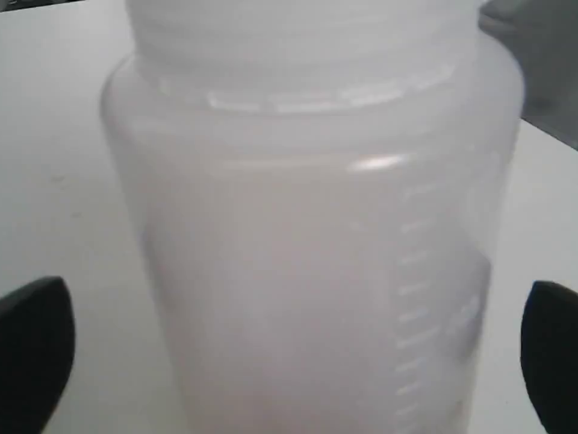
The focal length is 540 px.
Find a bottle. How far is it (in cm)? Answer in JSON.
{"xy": [311, 116], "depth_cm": 41.7}
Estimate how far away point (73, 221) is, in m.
0.31
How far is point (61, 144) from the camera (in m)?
0.38
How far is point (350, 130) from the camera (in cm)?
39.7
